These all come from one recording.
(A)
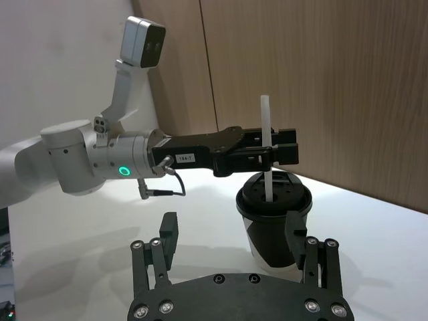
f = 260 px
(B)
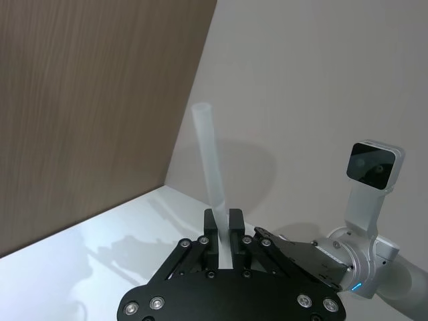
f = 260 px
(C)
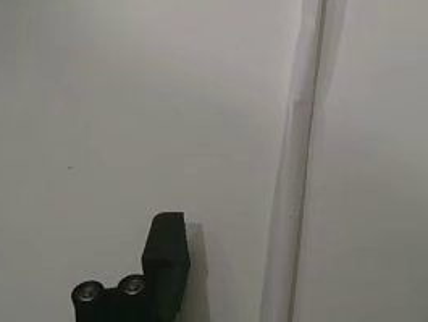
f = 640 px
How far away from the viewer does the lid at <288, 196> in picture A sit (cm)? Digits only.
27.3
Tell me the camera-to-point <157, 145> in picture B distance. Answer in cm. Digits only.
73.6
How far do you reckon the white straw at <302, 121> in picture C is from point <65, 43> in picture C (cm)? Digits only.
8.3
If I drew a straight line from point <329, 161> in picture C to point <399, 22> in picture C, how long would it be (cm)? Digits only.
5.5
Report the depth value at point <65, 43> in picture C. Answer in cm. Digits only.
21.3
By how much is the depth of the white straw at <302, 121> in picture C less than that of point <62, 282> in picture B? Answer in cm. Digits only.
20.7
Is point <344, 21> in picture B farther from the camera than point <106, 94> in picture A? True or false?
False
